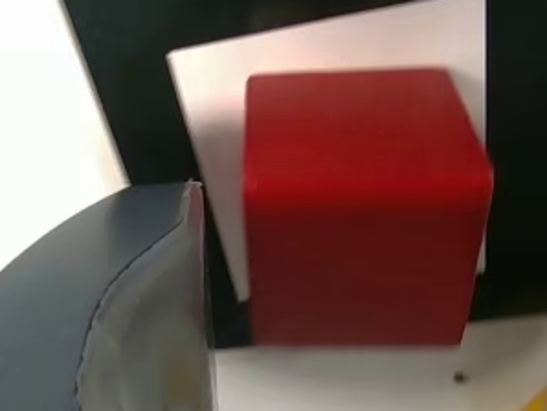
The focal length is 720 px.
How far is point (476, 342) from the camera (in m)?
0.19
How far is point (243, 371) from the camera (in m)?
0.21
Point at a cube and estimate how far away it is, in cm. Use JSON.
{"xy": [366, 206], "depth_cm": 11.7}
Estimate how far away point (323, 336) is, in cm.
13.6
